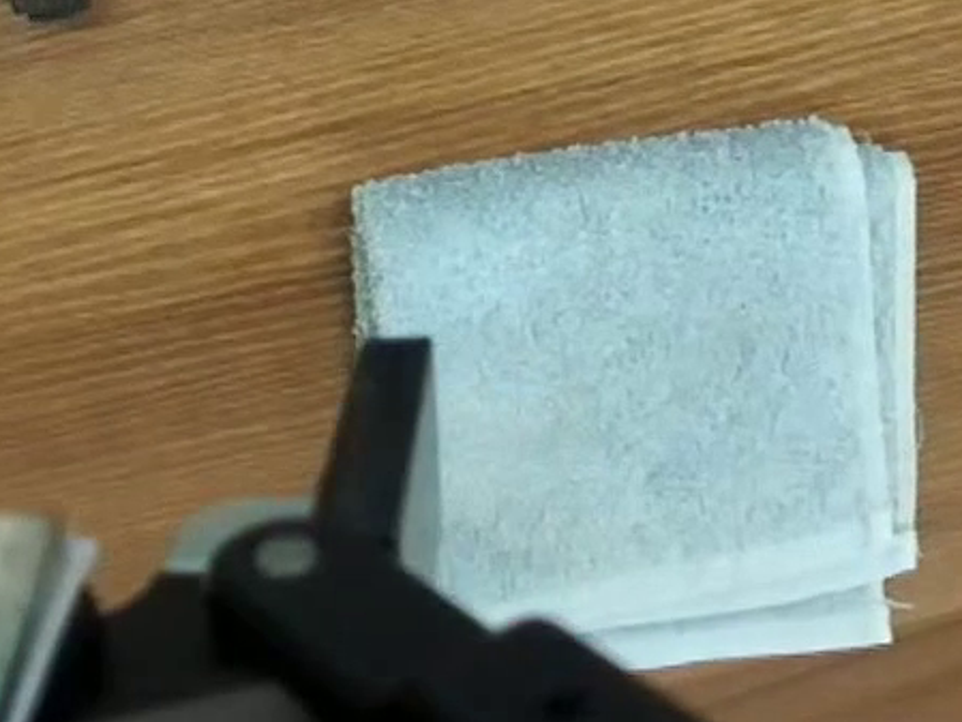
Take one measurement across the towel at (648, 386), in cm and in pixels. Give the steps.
True span ≈ 18.1 cm
Edge pixels: (624, 140), (677, 664)
Apparent span = √((677 − 624)² + (664 − 140)²) = 527 px
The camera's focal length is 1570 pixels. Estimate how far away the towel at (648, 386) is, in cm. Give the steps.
Distance from the camera = focal length × true span ÷ apparent span = 1570 × 18.1 ÷ 527 = 53.9 cm
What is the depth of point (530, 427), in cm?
51.1
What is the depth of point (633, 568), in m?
0.526
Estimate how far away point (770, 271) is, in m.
0.510
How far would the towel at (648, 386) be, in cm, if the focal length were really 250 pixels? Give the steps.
Distance from the camera = focal length × true span ÷ apparent span = 250 × 18.1 ÷ 527 = 8.6 cm
